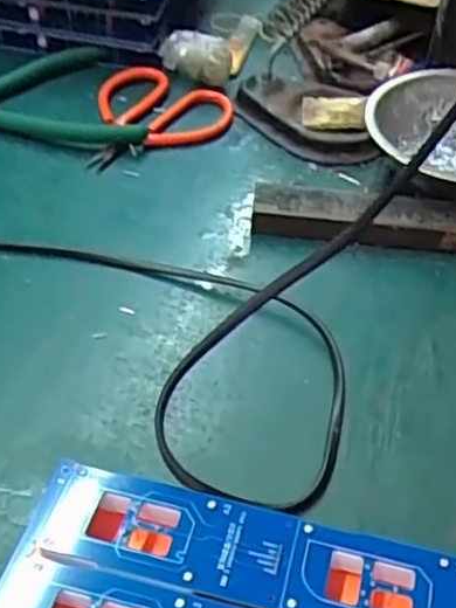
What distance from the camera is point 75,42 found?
0.564 meters

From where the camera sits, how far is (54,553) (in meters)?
0.252

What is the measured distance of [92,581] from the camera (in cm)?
24.4

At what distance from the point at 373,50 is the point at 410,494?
38.9cm

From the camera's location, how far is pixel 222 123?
501 mm

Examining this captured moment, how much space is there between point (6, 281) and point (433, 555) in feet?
0.820

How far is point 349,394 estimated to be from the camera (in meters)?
0.336

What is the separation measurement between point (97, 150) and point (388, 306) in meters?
0.214

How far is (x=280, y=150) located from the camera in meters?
0.491

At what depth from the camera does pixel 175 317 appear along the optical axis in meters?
0.371

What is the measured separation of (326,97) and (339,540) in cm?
34.7

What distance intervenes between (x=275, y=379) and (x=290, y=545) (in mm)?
99

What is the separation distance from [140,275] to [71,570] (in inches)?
7.18

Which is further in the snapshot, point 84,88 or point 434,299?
point 84,88

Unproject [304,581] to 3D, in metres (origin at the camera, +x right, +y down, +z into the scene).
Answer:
(0.027, 0.098, 0.247)

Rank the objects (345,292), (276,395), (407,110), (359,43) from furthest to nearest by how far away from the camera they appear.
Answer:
(359,43)
(407,110)
(345,292)
(276,395)

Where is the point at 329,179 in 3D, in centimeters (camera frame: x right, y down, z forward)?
(6.5, -7.9, 47.5)

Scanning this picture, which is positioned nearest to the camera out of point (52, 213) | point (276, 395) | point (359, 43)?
point (276, 395)

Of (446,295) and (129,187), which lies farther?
(129,187)

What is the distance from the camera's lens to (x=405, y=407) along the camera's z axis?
33.6cm

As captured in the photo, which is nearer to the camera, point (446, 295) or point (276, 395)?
point (276, 395)

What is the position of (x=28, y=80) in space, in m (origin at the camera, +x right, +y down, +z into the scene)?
(-0.137, -0.153, 0.532)

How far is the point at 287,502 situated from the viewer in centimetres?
29.5
